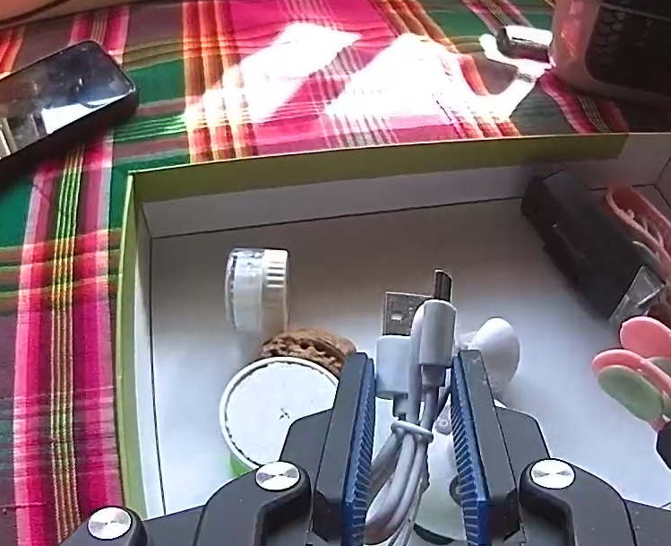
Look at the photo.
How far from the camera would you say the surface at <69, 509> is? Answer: Around 14.7 centimetres.
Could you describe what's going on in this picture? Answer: A gripper with blue-lined jaws is positioned around a bundled white USB cable above a shallow, green-edged box with a white inside. The box also holds a walnut-like brown item, round white-topped objects, a black object and some pink and green pieces. It sits on a colourful plaid cloth, with a dark phone lying nearby and bright sunlight falling across the fabric.
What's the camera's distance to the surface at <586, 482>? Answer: That's 7.5 centimetres.
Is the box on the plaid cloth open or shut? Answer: The box is open, with its contents in plain view.
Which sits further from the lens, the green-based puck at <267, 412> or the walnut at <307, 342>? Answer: The farther one is the walnut.
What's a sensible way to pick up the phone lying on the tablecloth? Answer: Hold it by its side edges with a gentle grip so the glossy screen doesn't get scratched or pressed.
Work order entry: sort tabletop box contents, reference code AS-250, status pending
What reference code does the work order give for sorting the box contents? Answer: The reference code is AS-250.
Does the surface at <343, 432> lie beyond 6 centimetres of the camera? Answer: yes
